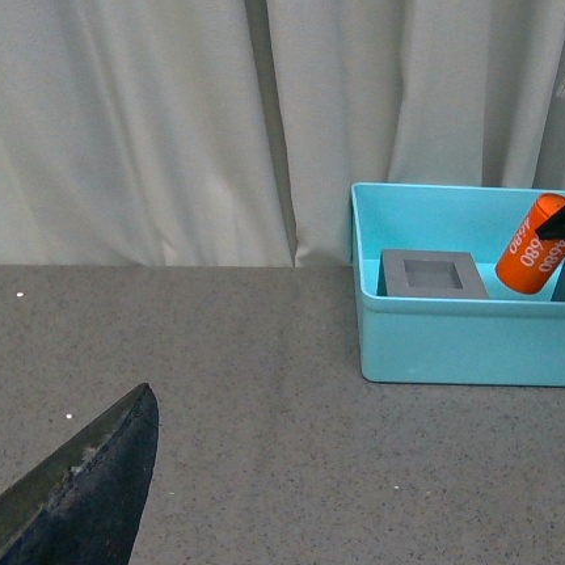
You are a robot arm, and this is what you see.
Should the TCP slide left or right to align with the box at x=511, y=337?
right
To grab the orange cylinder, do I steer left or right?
right
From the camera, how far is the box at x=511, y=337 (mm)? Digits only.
441
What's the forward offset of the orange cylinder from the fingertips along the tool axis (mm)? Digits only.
357
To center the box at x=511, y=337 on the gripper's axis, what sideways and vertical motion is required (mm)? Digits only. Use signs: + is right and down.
152, 181
